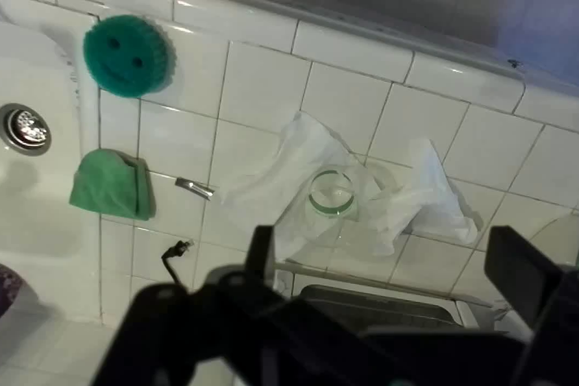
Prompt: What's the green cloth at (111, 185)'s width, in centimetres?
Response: about 12.1 cm

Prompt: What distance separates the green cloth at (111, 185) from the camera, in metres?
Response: about 0.608 m

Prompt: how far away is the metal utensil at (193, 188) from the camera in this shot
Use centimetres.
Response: about 62.7 cm

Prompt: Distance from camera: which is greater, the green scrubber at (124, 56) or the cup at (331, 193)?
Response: the cup

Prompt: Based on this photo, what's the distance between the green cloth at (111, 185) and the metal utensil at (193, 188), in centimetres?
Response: about 12.1 cm

